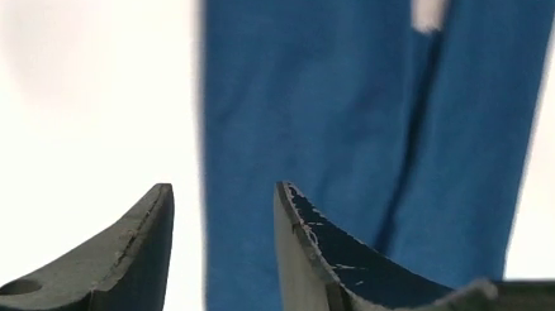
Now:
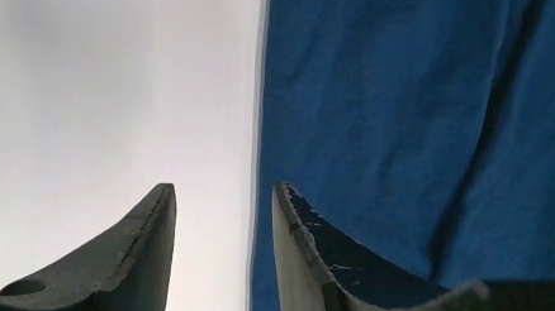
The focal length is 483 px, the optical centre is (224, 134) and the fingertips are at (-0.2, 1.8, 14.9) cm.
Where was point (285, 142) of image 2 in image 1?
[226, 174]
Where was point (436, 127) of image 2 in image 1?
[362, 152]
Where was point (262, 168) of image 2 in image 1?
[208, 199]
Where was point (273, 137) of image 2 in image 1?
[214, 170]
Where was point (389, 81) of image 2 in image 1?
[315, 114]
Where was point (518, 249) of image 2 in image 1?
[452, 260]
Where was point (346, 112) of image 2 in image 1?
[278, 144]
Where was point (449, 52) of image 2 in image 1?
[366, 85]
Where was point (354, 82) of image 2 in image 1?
[284, 117]
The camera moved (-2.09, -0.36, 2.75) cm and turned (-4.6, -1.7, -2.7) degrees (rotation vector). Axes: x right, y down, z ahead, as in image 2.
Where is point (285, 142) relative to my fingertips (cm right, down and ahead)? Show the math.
In image 1: (226, 174)
Lens distortion: small
With the camera's turn undone = (226, 174) rotated by (4.6, 1.7, 2.7) degrees = (239, 136)
Shift in x = 239 − 285 = -46 px
Pixels from centre = 239 − 224 = 15 px
Depth = (focal length × move right − pixels from centre × move ahead) ÷ shift = (483 × (-2.09) − 15 × 2.75) ÷ (-46) = (-1009.47 − 41.25) ÷ (-46) = -1050.72 ÷ (-46) = 22.8 cm
Right of the camera = (x − centre x) × depth ÷ focal length = (285 − 224) × 22.8 ÷ 483 = 2.9 cm
Down from the camera = (y − centre y) × depth ÷ focal length = (142 − 134) × 22.8 ÷ 483 = 0.4 cm
Offset = (right, down, depth) − fingertips = (2.9, 0.4, 22.8) − (-0.2, 1.8, 14.9) = (3.1, -1.4, 7.9) cm
Between the fingers? no
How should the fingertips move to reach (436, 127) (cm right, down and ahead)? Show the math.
In image 1: (362, 152)
Lens distortion: small
With the camera's turn undone = (362, 152) rotated by (4.6, 1.7, 2.7) degrees = (377, 120)
Shift in x = 377 − 436 = -59 px
Pixels from centre = 377 − 224 = 153 px
Depth = (focal length × move right − pixels from centre × move ahead) ÷ shift = (483 × (-2.09) − 153 × 2.75) ÷ (-59) = (-1009.47 − 420.75) ÷ (-59) = -1430.22 ÷ (-59) = 24.2 cm
Right of the camera = (x − centre x) × depth ÷ focal length = (436 − 224) × 24.2 ÷ 483 = 10.6 cm
Down from the camera = (y − centre y) × depth ÷ focal length = (127 − 134) × 24.2 ÷ 483 = -0.4 cm
Offset = (right, down, depth) − fingertips = (10.6, -0.4, 24.2) − (-0.2, 1.8, 14.9) = (10.8, -2.2, 9.3) cm
Between the fingers? no
